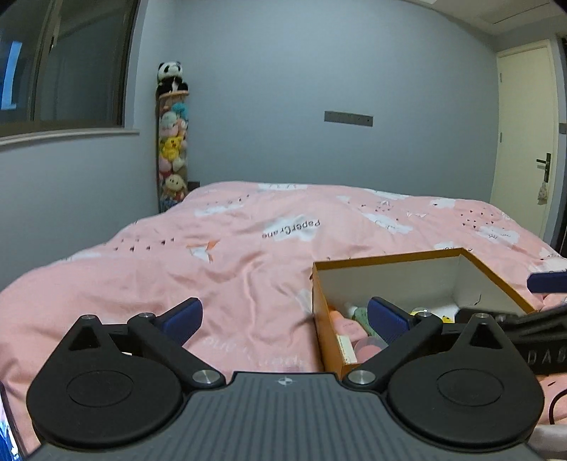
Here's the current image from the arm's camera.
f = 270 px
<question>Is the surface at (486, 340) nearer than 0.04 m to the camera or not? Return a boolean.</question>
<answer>false</answer>
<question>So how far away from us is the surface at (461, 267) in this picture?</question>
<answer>0.43 m</answer>
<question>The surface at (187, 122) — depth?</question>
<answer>2.02 m</answer>
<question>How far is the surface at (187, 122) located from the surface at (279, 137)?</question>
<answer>0.81 m</answer>
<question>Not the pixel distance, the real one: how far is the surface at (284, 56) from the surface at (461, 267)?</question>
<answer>2.17 m</answer>
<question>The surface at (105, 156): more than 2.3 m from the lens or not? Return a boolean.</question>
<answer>false</answer>
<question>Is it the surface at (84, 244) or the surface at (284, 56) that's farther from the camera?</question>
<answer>the surface at (284, 56)</answer>
